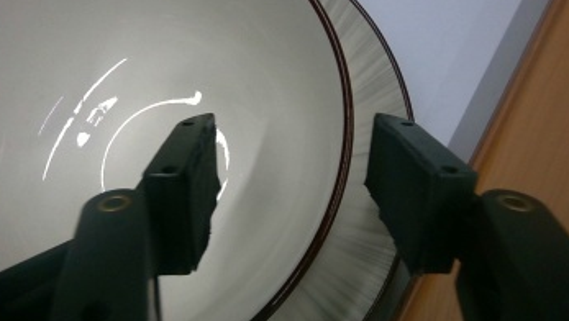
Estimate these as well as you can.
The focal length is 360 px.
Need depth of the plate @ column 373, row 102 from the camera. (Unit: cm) 12.4
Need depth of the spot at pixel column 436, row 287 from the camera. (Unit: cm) 12.7
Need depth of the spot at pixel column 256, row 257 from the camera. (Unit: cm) 13.0
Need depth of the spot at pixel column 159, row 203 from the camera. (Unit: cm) 7.3
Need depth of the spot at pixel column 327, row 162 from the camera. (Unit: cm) 13.0
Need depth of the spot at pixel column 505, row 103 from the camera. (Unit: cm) 13.0
